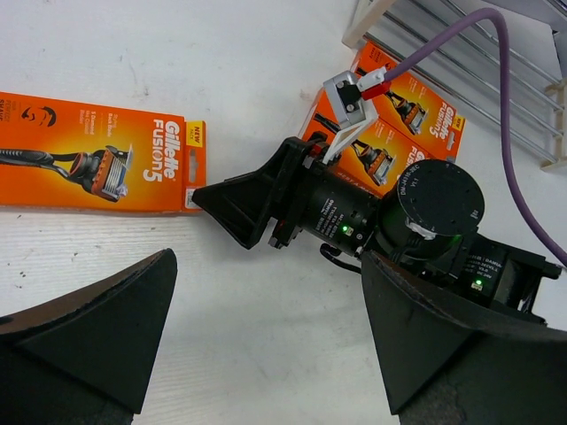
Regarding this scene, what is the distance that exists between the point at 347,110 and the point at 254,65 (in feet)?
0.691

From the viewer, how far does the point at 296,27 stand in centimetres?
46.4

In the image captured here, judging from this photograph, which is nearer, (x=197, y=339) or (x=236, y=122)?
(x=197, y=339)

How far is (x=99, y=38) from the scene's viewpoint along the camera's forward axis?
360 millimetres

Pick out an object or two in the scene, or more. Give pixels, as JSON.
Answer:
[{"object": "purple cable", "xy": [504, 106]}]

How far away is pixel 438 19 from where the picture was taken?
0.553 meters

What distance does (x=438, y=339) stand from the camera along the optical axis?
77 millimetres

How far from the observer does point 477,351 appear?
0.203ft

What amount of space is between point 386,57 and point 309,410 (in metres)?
0.464

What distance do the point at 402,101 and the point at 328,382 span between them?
37.9 centimetres

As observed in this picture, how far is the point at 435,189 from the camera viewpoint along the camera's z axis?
0.215 metres

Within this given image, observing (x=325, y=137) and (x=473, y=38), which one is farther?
(x=473, y=38)

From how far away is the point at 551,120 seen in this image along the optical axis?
64.7 centimetres

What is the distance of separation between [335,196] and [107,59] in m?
0.279

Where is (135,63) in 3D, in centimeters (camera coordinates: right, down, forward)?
(-15.7, -16.4, 37.0)

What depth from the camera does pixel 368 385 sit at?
40.9 cm

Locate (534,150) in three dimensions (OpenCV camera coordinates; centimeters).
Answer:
(46.2, -12.0, 62.9)

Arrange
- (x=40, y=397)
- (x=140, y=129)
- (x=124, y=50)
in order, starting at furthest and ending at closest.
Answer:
1. (x=124, y=50)
2. (x=140, y=129)
3. (x=40, y=397)
